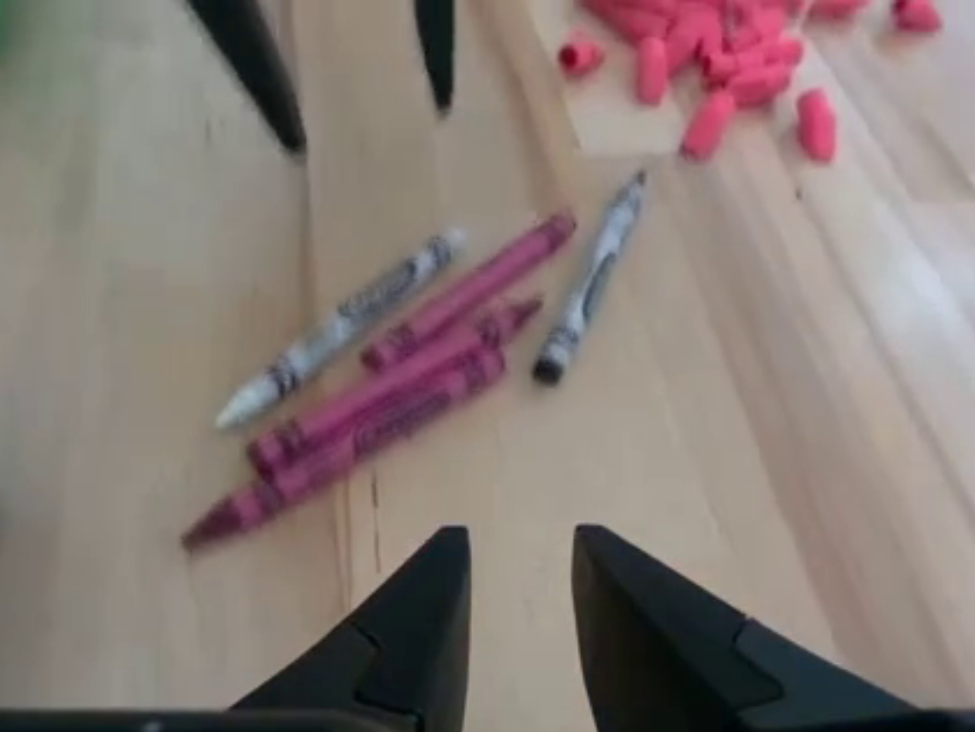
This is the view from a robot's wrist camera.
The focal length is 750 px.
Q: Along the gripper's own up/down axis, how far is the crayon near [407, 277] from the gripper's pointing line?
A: 0.02 meters up relative to the gripper axis.
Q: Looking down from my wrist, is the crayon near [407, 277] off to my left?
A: Yes
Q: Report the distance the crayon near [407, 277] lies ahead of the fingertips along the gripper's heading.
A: 0.12 meters ahead.
